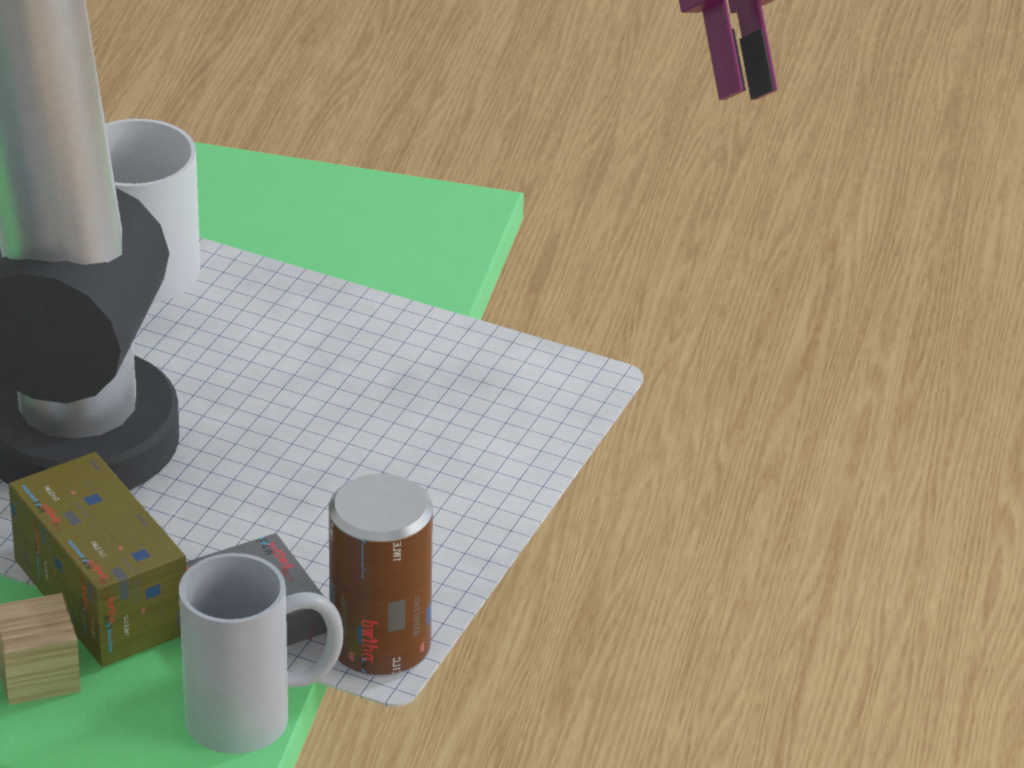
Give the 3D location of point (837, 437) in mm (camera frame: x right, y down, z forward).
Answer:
(352, 58, 3731)

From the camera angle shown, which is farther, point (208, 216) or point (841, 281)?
point (841, 281)

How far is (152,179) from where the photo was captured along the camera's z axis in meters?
2.579

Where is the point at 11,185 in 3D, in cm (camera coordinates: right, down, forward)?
(-32.6, -12.9, 224.2)

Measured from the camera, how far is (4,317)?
2285 millimetres

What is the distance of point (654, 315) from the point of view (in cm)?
390.0

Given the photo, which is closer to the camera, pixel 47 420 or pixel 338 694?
pixel 47 420

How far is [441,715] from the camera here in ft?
11.048

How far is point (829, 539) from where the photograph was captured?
3.594 meters

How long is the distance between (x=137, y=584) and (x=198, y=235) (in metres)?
0.428

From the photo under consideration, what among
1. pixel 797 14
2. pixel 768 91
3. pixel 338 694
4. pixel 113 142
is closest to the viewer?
pixel 768 91

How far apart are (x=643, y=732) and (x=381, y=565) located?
1.229 metres

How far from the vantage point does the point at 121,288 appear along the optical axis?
2.292m

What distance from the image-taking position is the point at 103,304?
2269mm

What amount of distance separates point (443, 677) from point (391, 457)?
1031mm

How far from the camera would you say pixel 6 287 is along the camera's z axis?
7.447ft

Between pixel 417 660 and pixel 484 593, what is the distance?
0.088 metres
